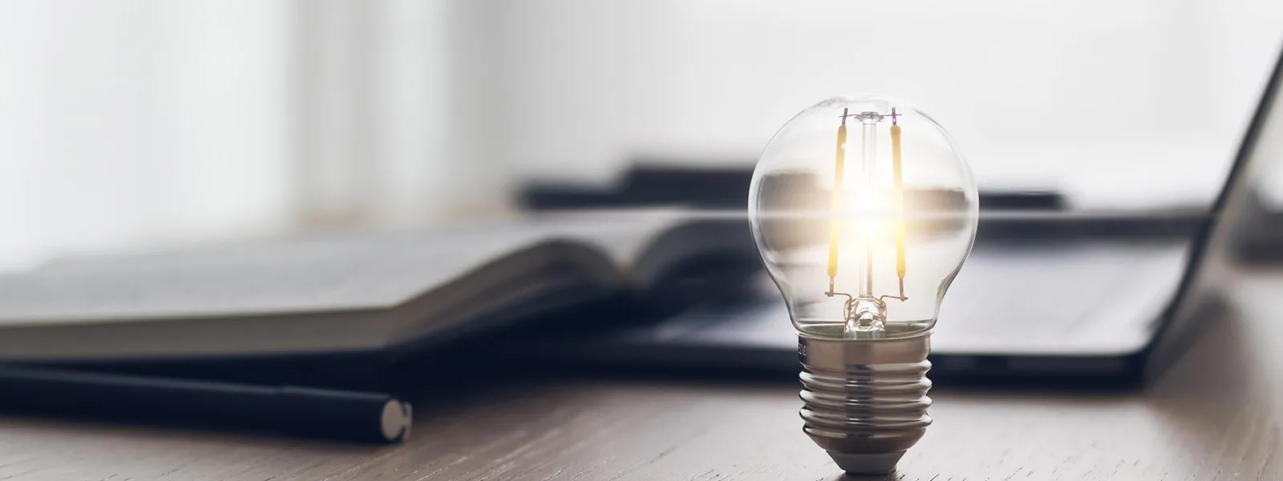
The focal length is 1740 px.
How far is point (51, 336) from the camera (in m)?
0.40
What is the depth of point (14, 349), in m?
0.41
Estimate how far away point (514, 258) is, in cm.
41.3
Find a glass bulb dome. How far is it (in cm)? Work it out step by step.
Position in the image: (864, 217)
Edge pixels: (859, 94), (866, 337)
Span in pixels = √((866 - 859)² + (337 - 94)²) = 243 px
Physical span ≈ 4.8 cm
Depth = focal length · physical span / span in pixels = 1740 · 4.8 / 243 = 34.4 cm
